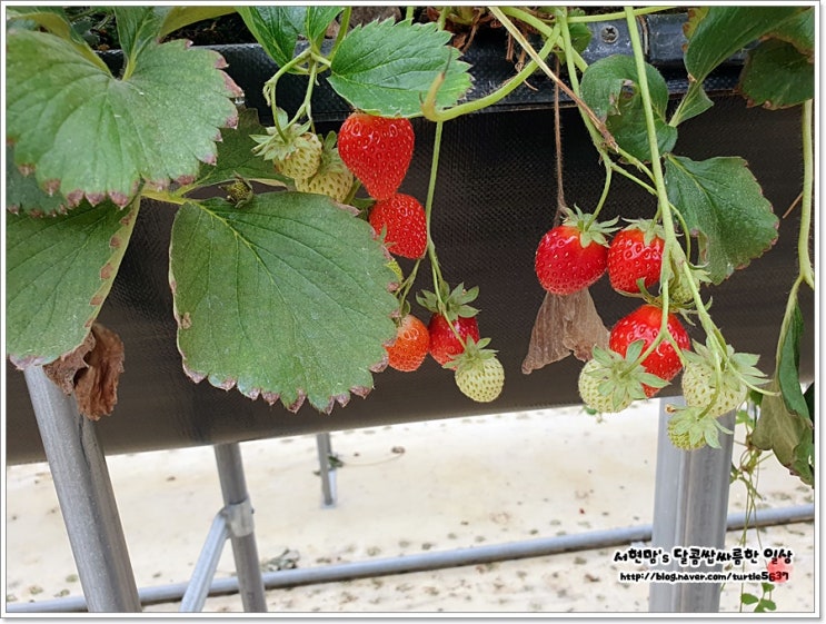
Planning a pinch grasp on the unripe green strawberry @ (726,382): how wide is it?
3.2 cm

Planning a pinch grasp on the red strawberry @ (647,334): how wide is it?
3.4 cm

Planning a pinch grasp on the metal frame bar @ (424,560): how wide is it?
2.3 cm

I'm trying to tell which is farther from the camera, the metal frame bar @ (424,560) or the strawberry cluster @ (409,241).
That would be the metal frame bar.

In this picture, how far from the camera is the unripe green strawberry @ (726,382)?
Approximately 48.5 cm.

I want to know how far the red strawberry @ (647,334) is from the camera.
That's 51.1 cm.

